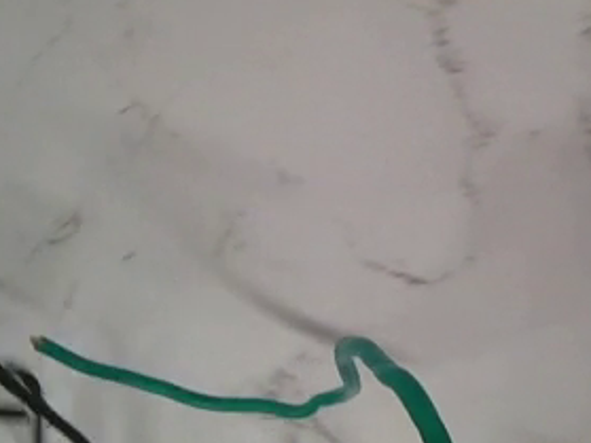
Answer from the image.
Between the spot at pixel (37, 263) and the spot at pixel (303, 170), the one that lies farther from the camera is the spot at pixel (37, 263).
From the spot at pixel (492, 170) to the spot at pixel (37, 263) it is 134 mm.
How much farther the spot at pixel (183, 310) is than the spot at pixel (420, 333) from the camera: 39 mm.
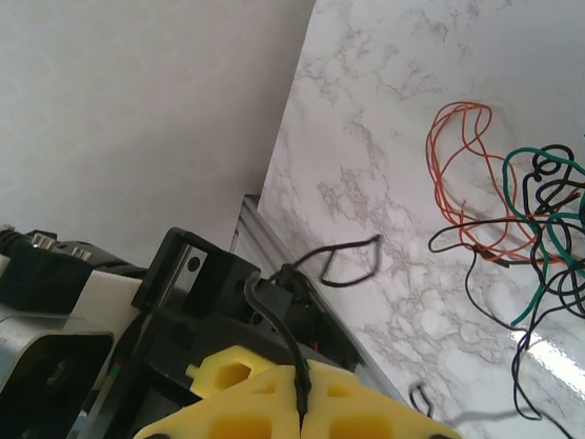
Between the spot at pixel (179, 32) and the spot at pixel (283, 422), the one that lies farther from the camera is the spot at pixel (179, 32).
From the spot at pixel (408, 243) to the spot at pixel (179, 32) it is 450 mm.
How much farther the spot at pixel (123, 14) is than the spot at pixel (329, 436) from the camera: 500 mm.
